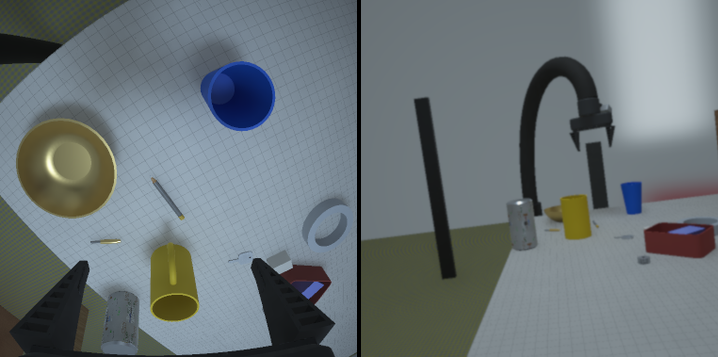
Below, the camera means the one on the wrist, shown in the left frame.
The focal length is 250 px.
To get my fingers lined up with the plug, which way and how far do I move sideways in millimeters?
With respect to the gripper tips, the lateral displacement of the plug is 92 millimetres left.

What do the fingertips have to move, sideways, up/down and forward/back, to reach the block @ (280, 262) in millimeters?
The three-part move needed to put the fingertips on the block @ (280, 262) is 215 millimetres right, 195 millimetres down and 204 millimetres forward.

how far ahead of the gripper tips is the bowl along its axis
I need it in millimeters.
Projected onto the approach axis, the distance from the fingertips to the bowl comes to 216 millimetres.

Along the gripper's pointing direction, would the pen lie beyond a 530 millimetres advance?
No.

